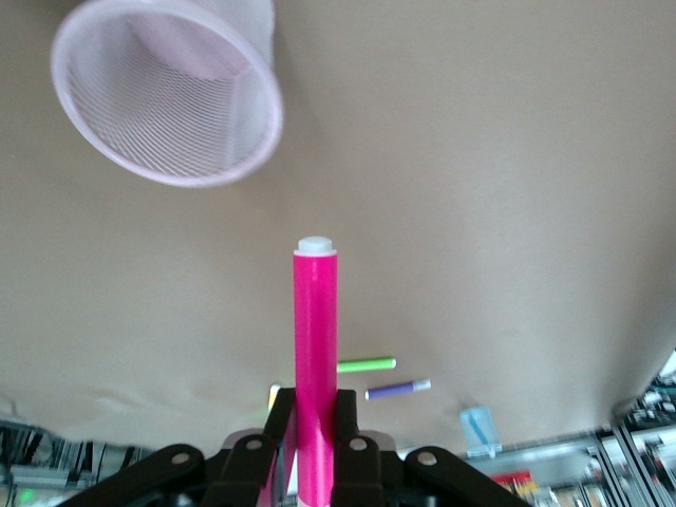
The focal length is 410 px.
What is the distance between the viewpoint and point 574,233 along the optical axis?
1.487 ft

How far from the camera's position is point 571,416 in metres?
1.267

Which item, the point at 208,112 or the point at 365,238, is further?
the point at 365,238

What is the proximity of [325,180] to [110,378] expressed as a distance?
52.3 centimetres

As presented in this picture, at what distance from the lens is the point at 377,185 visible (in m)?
0.360

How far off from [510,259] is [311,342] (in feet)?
1.312

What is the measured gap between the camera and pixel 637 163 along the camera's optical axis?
371 mm

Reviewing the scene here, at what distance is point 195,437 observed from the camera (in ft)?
3.222

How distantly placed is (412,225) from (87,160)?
0.286 metres

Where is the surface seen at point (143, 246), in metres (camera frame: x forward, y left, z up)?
(0.393, 0.191, 0.011)

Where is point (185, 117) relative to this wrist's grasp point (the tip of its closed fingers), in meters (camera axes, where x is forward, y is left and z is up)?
(0.066, 0.078, 0.142)

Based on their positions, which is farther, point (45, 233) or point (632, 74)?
point (45, 233)

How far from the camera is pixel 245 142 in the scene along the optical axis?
21.0 centimetres

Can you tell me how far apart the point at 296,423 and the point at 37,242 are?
1.154 feet

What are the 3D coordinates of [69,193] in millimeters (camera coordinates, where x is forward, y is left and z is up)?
(331, 222, 52)

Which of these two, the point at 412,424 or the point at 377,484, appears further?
the point at 412,424

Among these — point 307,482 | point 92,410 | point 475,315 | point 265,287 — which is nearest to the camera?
point 307,482

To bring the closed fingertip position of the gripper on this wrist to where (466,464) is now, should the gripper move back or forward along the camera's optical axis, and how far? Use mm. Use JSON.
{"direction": "back", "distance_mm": 57}

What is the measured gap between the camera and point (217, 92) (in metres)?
0.255

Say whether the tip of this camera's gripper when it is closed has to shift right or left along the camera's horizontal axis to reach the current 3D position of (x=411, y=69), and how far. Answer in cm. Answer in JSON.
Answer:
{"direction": "right", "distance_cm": 5.8}

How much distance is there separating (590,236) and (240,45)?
0.444 meters

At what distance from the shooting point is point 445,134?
0.323 meters

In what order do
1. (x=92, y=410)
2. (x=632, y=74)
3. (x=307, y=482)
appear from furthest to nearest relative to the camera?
(x=92, y=410) > (x=632, y=74) > (x=307, y=482)

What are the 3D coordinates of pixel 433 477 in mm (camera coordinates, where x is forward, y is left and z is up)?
(101, -23, -54)

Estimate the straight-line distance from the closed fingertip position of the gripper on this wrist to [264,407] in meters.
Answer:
0.732

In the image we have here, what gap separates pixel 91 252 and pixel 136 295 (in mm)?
83

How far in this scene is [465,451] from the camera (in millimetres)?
1561
